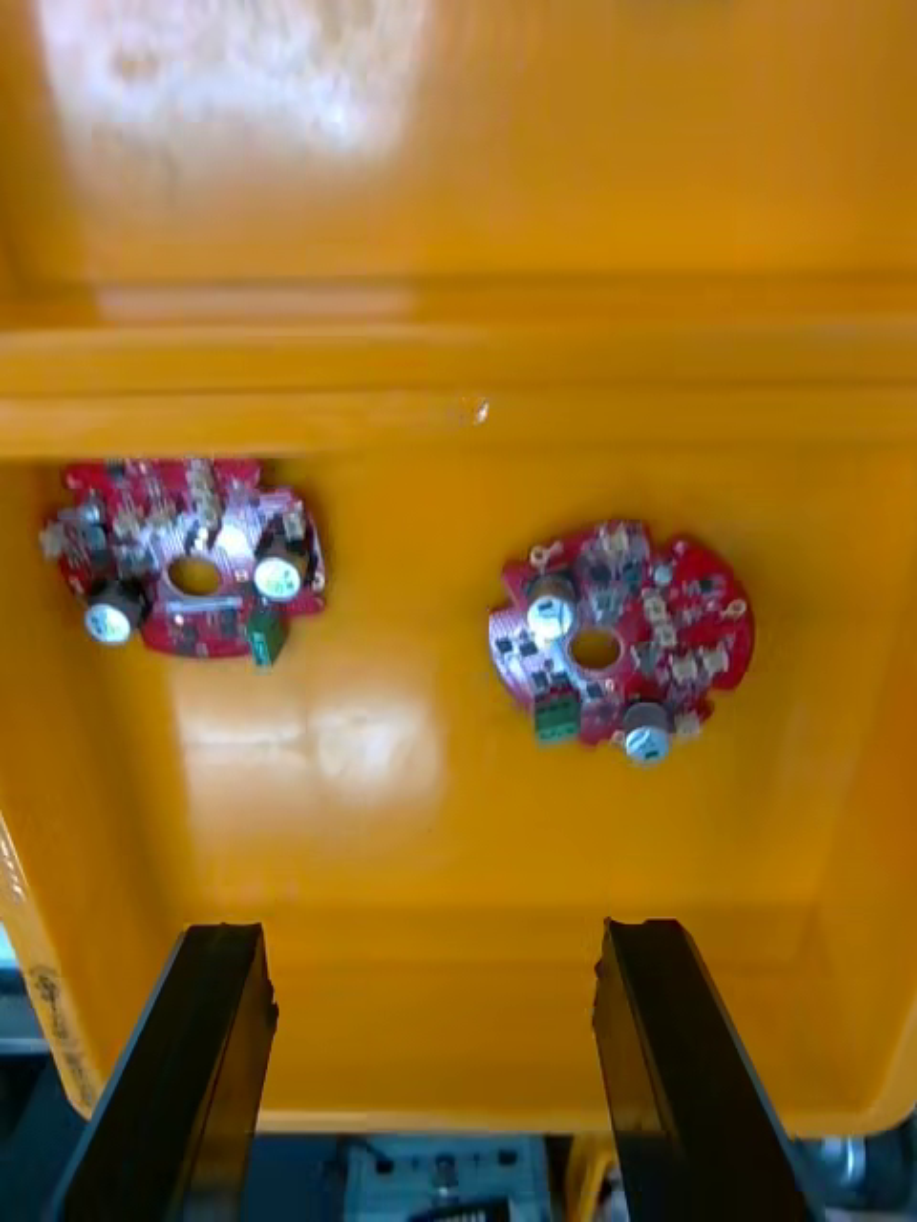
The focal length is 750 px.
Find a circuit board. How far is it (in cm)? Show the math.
Pixel: (673, 625)
Opposite edges: (490, 632), (753, 632)
Size in pixels = 753 - 490 = 263 px
True size: about 9.1 cm
Distance from the camera = focal length * true size / size in pixels = 750 * 9.1 / 263 = 26.0 cm
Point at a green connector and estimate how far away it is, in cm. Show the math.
Pixel: (266, 634)
Opposite edges: (266, 606), (266, 667)
Size in pixels = 667 - 606 = 61 px
True size: about 2.1 cm
Distance from the camera = focal length * true size / size in pixels = 750 * 2.1 / 61 = 25.8 cm
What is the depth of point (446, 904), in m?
0.342
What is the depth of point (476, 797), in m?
0.313
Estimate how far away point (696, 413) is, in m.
0.177
